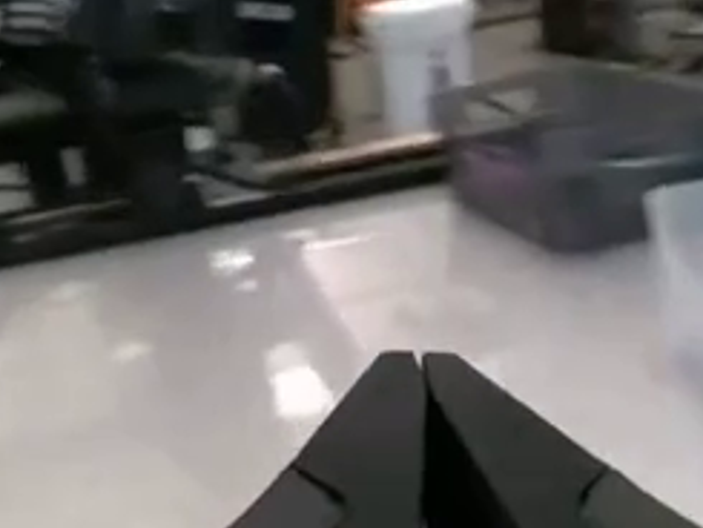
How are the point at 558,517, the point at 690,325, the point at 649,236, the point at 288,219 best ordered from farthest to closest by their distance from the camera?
1. the point at 288,219
2. the point at 649,236
3. the point at 690,325
4. the point at 558,517

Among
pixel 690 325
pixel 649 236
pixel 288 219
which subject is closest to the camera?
pixel 690 325

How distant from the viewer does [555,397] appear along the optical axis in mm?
421

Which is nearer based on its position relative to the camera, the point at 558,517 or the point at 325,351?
the point at 558,517

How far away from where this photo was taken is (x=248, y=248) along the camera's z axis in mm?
651

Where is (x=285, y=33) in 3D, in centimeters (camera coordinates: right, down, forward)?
(-4.3, -15.0, 60.0)

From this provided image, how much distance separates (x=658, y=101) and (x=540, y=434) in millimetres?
568

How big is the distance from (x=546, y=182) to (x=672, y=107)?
0.102 m

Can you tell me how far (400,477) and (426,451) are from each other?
11 millimetres

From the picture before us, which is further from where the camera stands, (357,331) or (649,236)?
(649,236)

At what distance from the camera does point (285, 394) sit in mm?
455

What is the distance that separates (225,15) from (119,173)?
177 mm

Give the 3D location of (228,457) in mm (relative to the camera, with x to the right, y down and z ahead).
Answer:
(-54, 84, 409)

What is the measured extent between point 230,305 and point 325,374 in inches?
4.45

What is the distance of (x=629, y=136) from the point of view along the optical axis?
577 millimetres

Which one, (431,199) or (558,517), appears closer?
(558,517)

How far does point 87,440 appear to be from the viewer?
1.433ft

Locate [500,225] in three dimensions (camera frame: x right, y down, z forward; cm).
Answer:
(9.9, -2.6, 62.3)

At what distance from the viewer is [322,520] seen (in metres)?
0.067

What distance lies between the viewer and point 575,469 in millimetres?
76

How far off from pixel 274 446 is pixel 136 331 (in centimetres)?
16.3

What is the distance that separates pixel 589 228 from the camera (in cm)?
58.1

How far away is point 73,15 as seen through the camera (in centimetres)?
54.7
